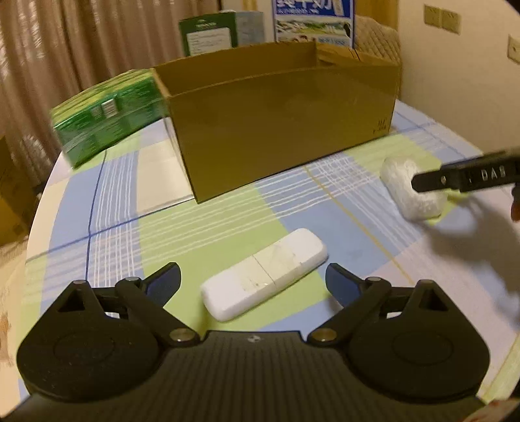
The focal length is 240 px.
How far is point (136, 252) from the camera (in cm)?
23.2
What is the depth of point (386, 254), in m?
0.20
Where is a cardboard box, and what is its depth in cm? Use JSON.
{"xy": [271, 109], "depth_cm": 23.6}
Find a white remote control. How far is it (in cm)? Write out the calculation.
Pixel: (242, 286)
Endpoints: (253, 254), (275, 294)
Size in the image = sqrt((275 - 253)^2 + (294 - 254)^2) = 46 px
Real size: about 3.8 cm
Distance = focal length * real size / size in the image = 240 * 3.8 / 46 = 19.8 cm
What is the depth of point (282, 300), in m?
0.19
